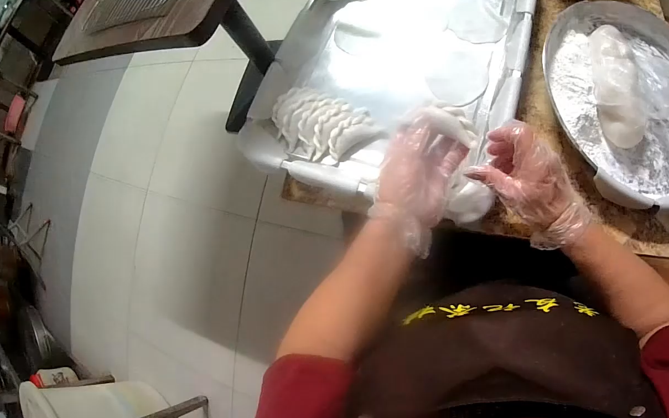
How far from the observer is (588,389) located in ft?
0.541

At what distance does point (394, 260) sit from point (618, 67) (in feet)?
1.462

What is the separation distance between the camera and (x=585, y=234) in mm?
286

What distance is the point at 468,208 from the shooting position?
16.11 inches

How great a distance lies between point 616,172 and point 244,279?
41.33 inches

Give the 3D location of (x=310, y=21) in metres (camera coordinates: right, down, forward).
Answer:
(-0.060, -0.344, 0.566)

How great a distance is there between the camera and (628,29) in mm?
394

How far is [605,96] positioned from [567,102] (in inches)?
2.61

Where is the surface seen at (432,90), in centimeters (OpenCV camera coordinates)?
(15.1, -18.9, 50.2)

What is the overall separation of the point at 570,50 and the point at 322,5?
1.500 feet

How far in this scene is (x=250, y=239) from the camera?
43.18 inches

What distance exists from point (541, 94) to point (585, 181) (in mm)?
159

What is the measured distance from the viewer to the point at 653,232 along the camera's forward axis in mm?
352

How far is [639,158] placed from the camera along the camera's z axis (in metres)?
0.374

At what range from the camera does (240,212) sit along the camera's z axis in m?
1.122

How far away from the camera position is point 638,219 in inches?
14.41

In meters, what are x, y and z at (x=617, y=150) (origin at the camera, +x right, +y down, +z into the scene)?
(0.436, -0.089, 0.390)

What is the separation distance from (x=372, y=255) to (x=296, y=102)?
30.9 centimetres
